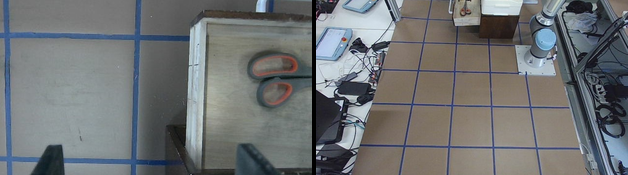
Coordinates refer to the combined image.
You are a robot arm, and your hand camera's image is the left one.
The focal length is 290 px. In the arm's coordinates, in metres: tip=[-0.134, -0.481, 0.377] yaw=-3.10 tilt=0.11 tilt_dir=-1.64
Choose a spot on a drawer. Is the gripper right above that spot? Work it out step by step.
Drawer: at (223, 115)
Spot straight below the gripper: (137, 79)
Error right in the picture ≈ 0.120 m
Error up in the picture ≈ -0.041 m
Picture right, in the arm's axes = (cos(yaw), sin(yaw)) = (cos(-3.10), sin(-3.10)) = (-0.999, -0.042)
Picture up, in the arm's axes = (-sin(yaw), cos(yaw)) = (0.042, -0.999)
Move = error right × picture right + error up × picture up = 0.120 × (-0.999, -0.042) + (-0.041) × (0.042, -0.999) = (-0.122, 0.036) m
Target = tip + move = (-0.134, -0.481) + (-0.122, 0.036) = (-0.256, -0.445) m
Length of the move = √((-0.122)² + 0.036²) = 0.127 m
Lined up (within 0.02 m)? 0.127 ≥ 0.02, so no
